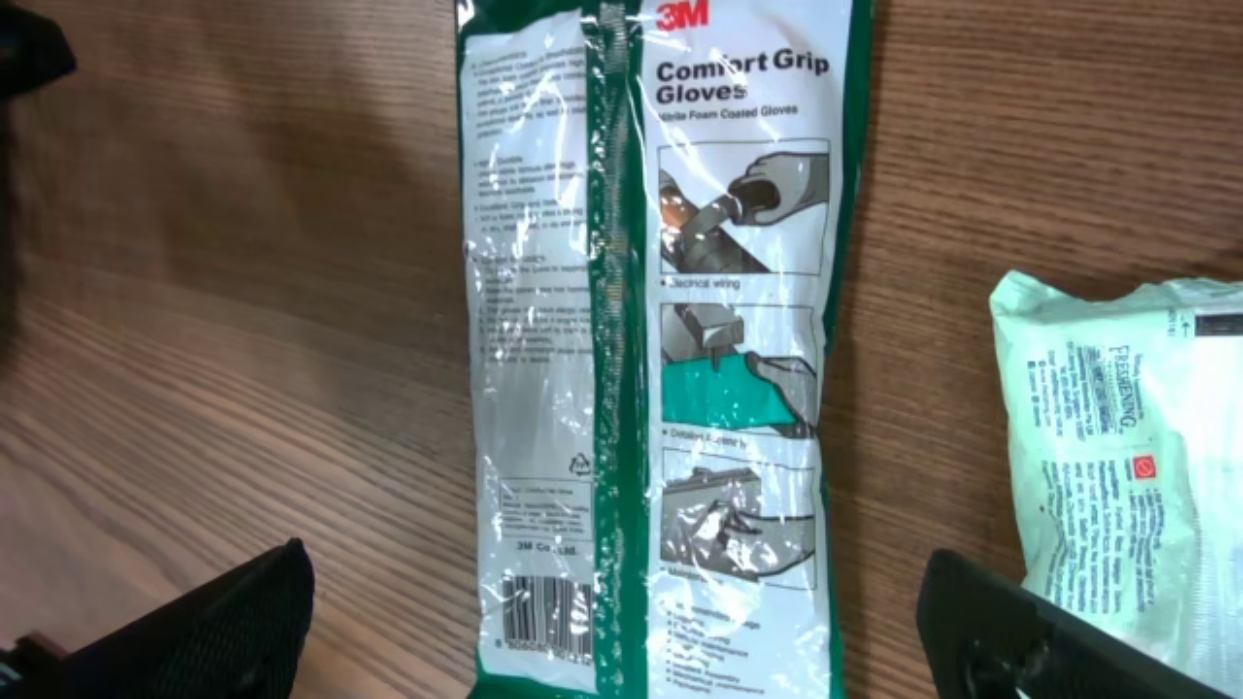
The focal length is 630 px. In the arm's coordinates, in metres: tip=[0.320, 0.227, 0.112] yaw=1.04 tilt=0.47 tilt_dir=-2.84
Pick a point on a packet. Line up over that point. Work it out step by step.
Packet: pixel (663, 125)
Going straight down, the gripper lands at: (737, 424)
Error right in the image ≈ -0.027 m
Error up in the image ≈ 0.091 m
Image right, in the arm's axes = (cos(yaw), sin(yaw)) = (cos(1.04), sin(1.04)) = (0.506, 0.862)
Image up, in the arm's axes = (-sin(yaw), cos(yaw)) = (-0.862, 0.506)
Move = error right × image right + error up × image up = -0.027 × (0.506, 0.862) + 0.091 × (-0.862, 0.506) = (-0.092, 0.023) m
New position = tip + move = (0.320, 0.227) + (-0.092, 0.023) = (0.228, 0.250) m
Length of the move = √((-0.092)² + 0.023²) = 0.095 m
Lined up to begin with (within 0.02 m)? 0.095 ≥ 0.02, so no
